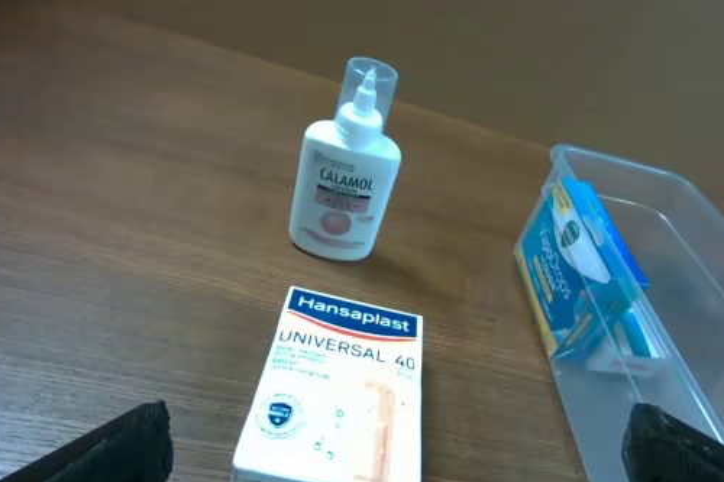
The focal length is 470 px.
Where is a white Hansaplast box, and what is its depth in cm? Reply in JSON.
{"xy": [327, 461], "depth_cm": 20.3}
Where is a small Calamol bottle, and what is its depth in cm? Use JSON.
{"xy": [349, 157], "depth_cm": 28.7}
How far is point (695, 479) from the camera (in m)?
0.072
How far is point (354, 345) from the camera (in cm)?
24.9
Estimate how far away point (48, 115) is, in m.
0.380
